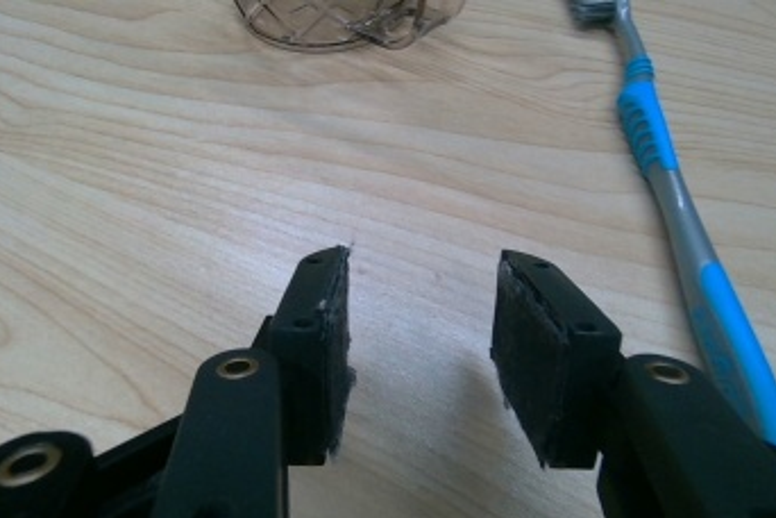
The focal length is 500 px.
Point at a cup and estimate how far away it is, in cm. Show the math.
Pixel: (305, 26)
Edges: (248, 26), (436, 26)
Apparent size = 436 - 248 = 188 px
True size: about 6.9 cm
Distance = focal length * true size / apparent size = 500 * 6.9 / 188 = 18.4 cm
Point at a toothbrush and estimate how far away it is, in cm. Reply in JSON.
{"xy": [736, 362], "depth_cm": 10.8}
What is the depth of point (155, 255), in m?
0.136
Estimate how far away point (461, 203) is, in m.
0.144
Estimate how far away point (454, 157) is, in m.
0.153
